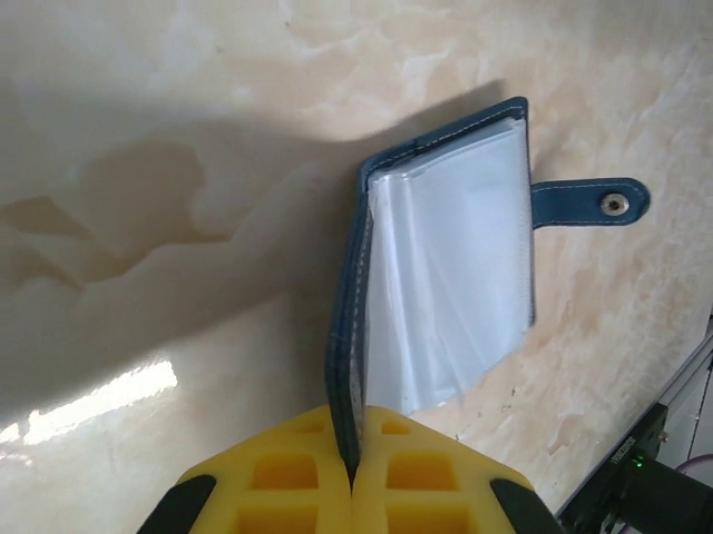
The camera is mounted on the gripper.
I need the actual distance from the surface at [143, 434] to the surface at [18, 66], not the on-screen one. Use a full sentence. Measured in 3D, the distance from the surface at [143, 434] to the surface at [18, 66] is 8.4cm.
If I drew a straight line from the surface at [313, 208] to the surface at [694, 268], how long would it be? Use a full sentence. Going straight from the surface at [313, 208] to the surface at [694, 268] covers 45.0cm.
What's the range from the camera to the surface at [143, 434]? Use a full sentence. From the lens, the surface at [143, 434] is about 10.9cm away.
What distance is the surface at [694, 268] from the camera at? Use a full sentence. In camera coordinates, the surface at [694, 268] has a depth of 41.7cm.
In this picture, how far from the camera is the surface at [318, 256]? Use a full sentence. The z-distance from the camera to the surface at [318, 256] is 13.1cm.
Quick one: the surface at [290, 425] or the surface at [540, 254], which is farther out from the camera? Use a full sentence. Of the surface at [540, 254] and the surface at [290, 425], the one farther from the camera is the surface at [540, 254].
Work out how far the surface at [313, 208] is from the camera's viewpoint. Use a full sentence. The estimated depth of the surface at [313, 208] from the camera is 12.6cm.
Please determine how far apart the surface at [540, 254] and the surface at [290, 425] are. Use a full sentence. The actual distance between the surface at [540, 254] and the surface at [290, 425] is close to 17.7cm.
